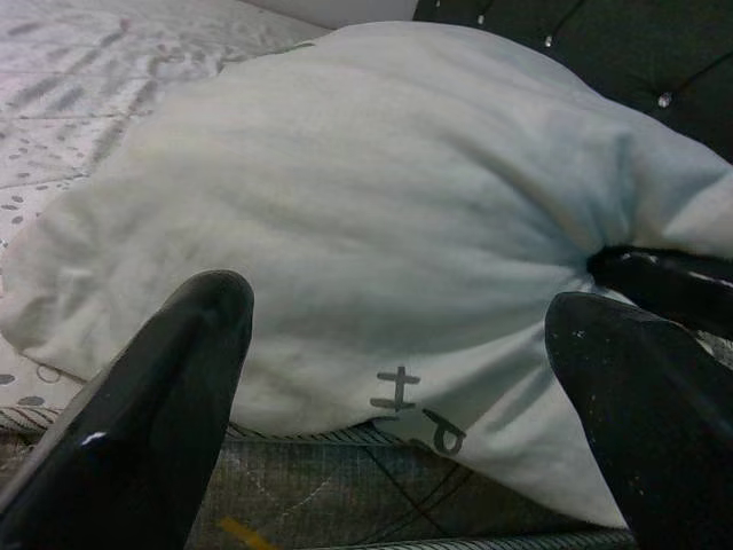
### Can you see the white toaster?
No

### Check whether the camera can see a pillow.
Yes

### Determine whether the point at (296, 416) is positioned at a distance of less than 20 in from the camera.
Yes

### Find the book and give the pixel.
I can't find the book in this picture.

